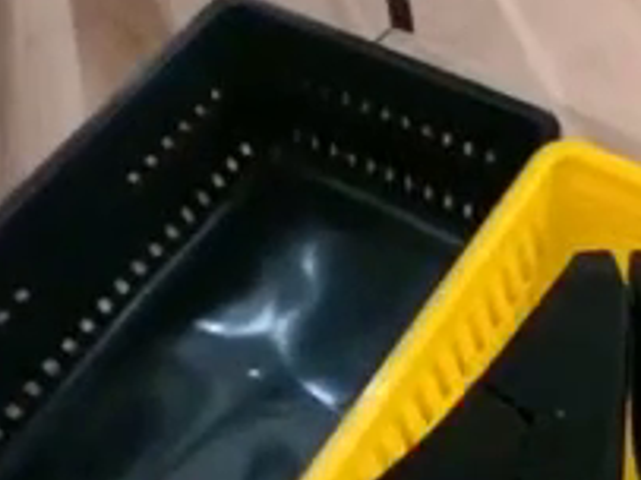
1. distance from camera to point <345, 311>? (in meters) A rough figure will do. Tell me briefly.
Roughly 0.30 meters from the viewpoint.
2. camera to point <146, 377> distance pls
(in meters) A rough figure will do. Tell me briefly.
0.31 meters.
3. Which is the far one, point <206, 292> or point <566, 184>? Answer in a sentence.
Point <206, 292> sits farther back.
4. what depth is point <418, 30> at
(in meters) A rough figure will do. Tell me briefly.
Maybe 0.44 meters.
5. Can you tell how far point <178, 77> is from the camera? (in meters) A rough figure will do. Tell me briefly.
0.30 meters.
6. Determine whether point <503, 17> is located at a distance greater than 0.9 meters from the camera. (yes/no)
no
7. How much distance lies between point <345, 311> and point <206, 292>, point to point? (in meters) A rough figure will do. Tell me briefly.
Close to 0.04 meters.
